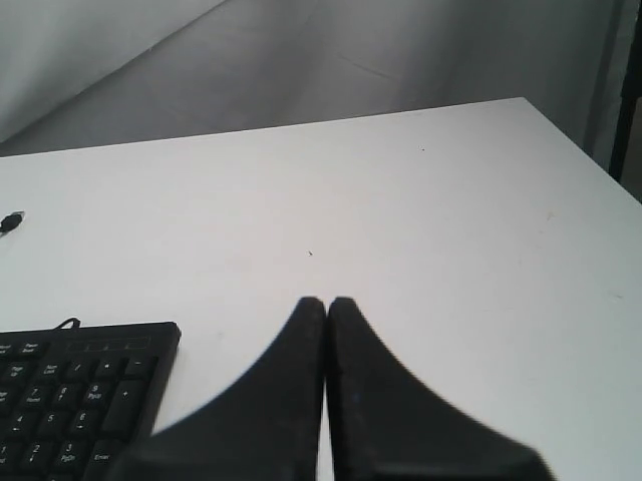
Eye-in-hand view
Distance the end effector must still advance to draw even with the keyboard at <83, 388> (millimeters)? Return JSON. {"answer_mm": 139}
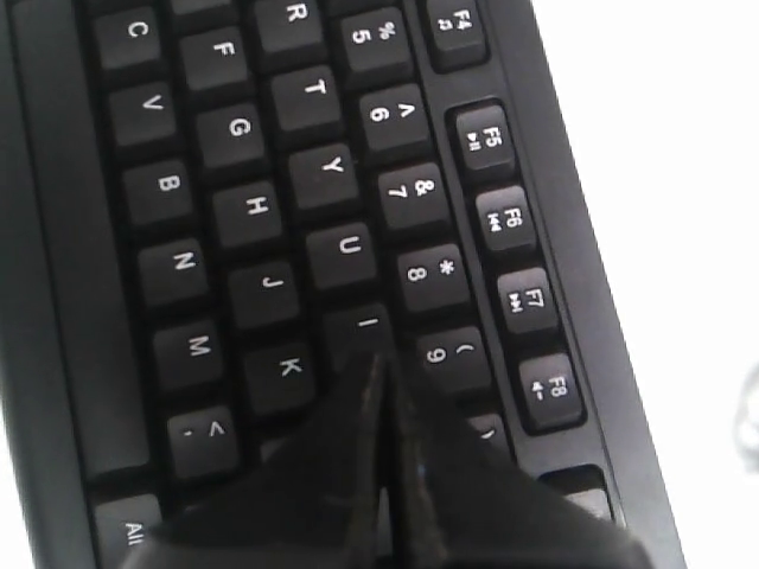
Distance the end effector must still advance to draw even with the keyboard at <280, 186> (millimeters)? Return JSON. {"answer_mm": 36}
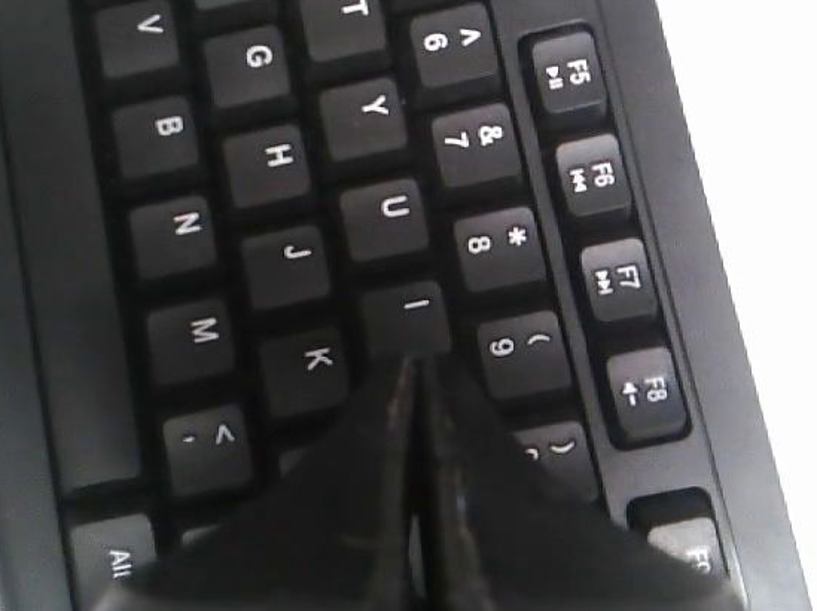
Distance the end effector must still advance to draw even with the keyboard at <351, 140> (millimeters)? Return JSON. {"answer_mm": 33}
